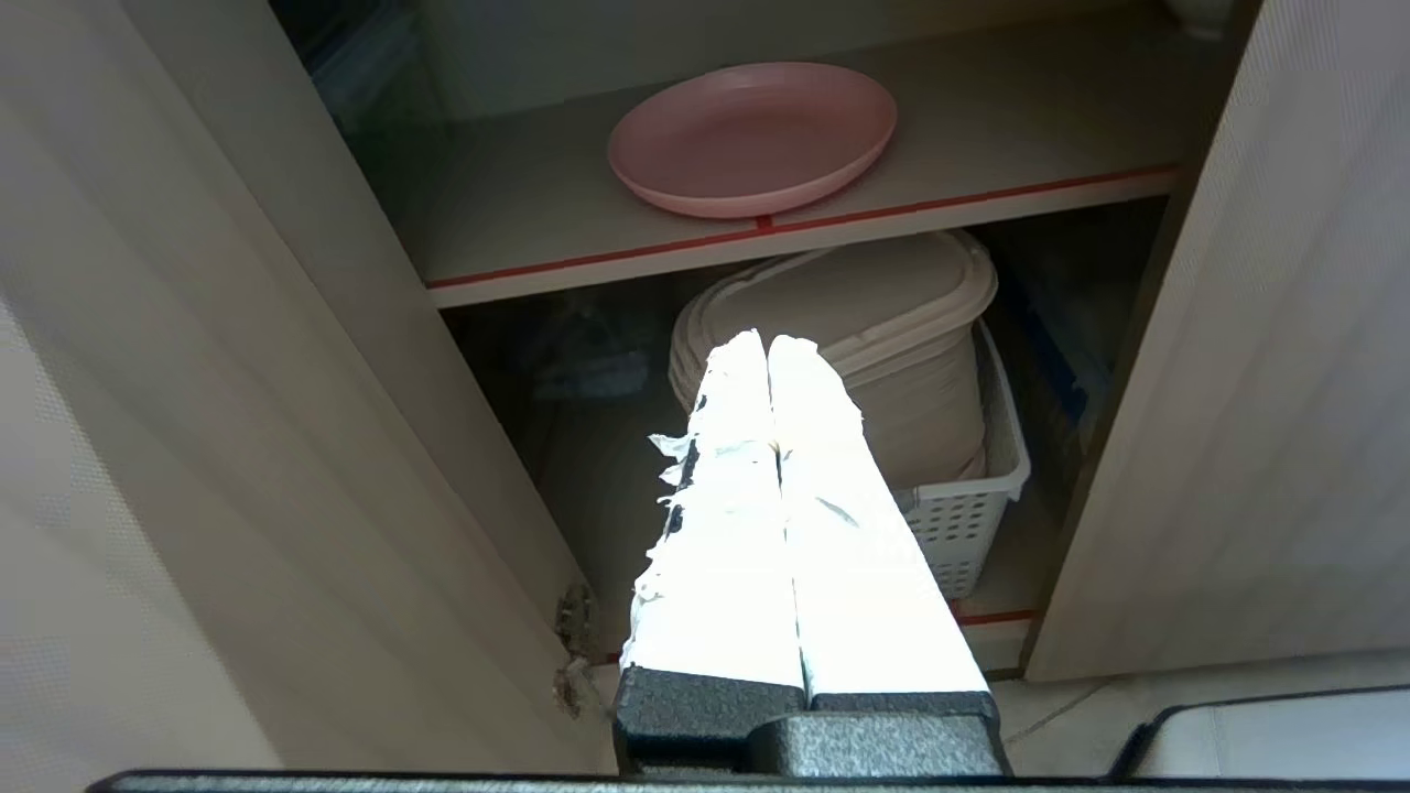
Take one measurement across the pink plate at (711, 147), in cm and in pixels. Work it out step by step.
Real size ≈ 19.5 cm
Edges: (611, 165), (896, 114)
Apparent size = sqrt((896 - 611)^2 + (165 - 114)^2) = 290 px
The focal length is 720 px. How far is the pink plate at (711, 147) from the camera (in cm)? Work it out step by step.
Distance from the camera = focal length * real size / apparent size = 720 * 19.5 / 290 = 48.4 cm
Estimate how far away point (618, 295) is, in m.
1.017
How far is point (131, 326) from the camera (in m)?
0.246
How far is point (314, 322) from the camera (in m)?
0.339
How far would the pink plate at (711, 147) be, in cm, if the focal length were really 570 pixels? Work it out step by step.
Distance from the camera = focal length * real size / apparent size = 570 * 19.5 / 290 = 38.3 cm
